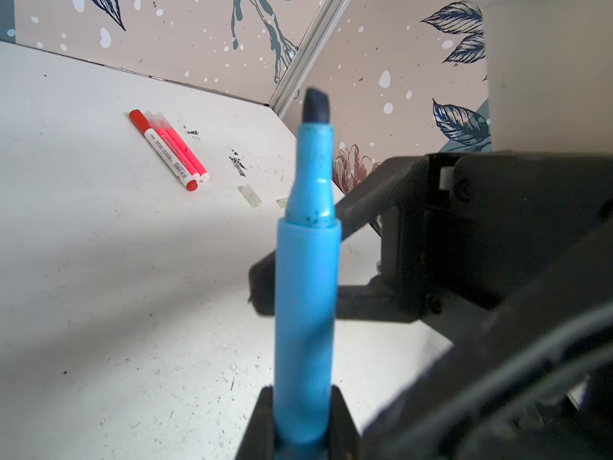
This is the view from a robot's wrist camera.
Prompt: What's the depth of the spot at pixel x=418, y=119 in this frame, in m?
Response: approximately 0.658 meters

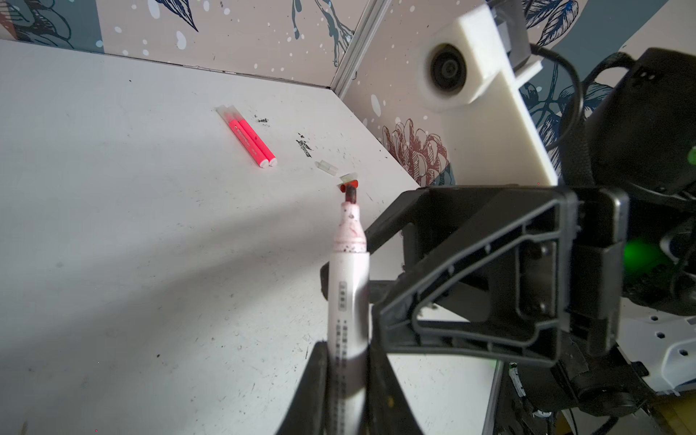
Prompt: What's the depth of the spot at pixel x=529, y=357 in this frame, in m?
Response: approximately 0.096 meters

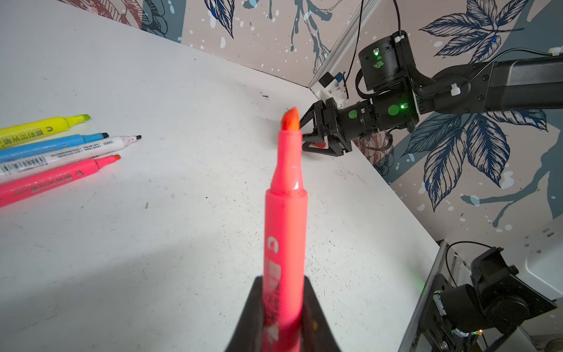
Prompt: What's the depth of the spot at pixel x=428, y=31 in this frame, in m?
Response: approximately 0.602 meters

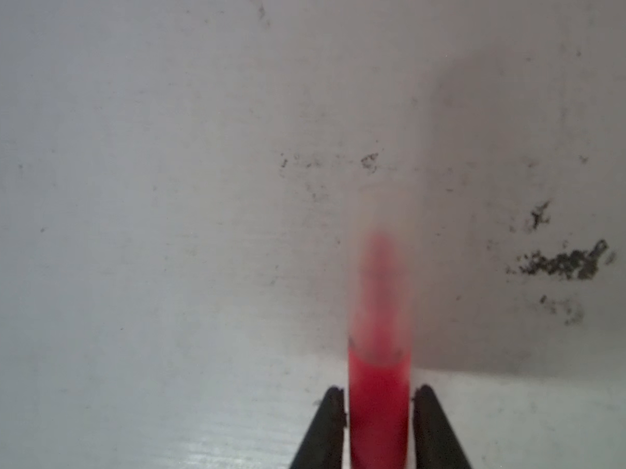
Prompt: What's the depth of the spot at pixel x=346, y=461 in this frame, in m?
Response: approximately 0.113 meters

